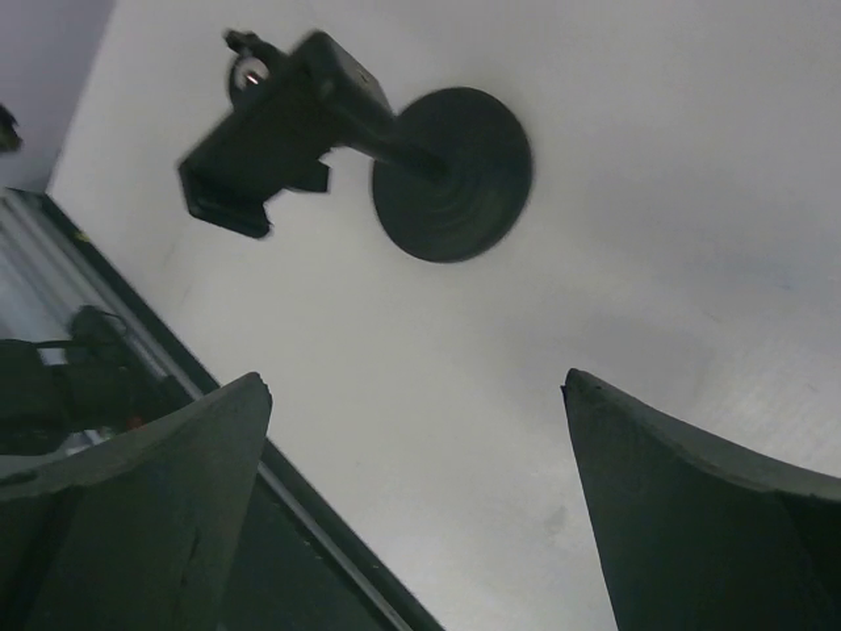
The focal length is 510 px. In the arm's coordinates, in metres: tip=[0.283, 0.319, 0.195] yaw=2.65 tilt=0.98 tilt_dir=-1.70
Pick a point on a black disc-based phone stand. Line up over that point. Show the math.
Black disc-based phone stand: at (451, 180)
Where the gripper would land: (558, 352)
Error right in the picture ≈ -0.063 m
Error up in the picture ≈ 0.108 m
Picture right, in the arm's axes = (cos(yaw), sin(yaw)) = (cos(2.65), sin(2.65)) = (-0.882, 0.472)
Picture up, in the arm's axes = (-sin(yaw), cos(yaw)) = (-0.472, -0.882)
Move = error right × picture right + error up × picture up = -0.063 × (-0.882, 0.472) + 0.108 × (-0.472, -0.882) = (0.005, -0.125) m
New position = tip + move = (0.283, 0.319) + (0.005, -0.125) = (0.288, 0.194) m
Length of the move = √(0.005² + (-0.125)²) = 0.125 m
Lined up before moving (within 0.02 m)? 0.125 ≥ 0.02, so no
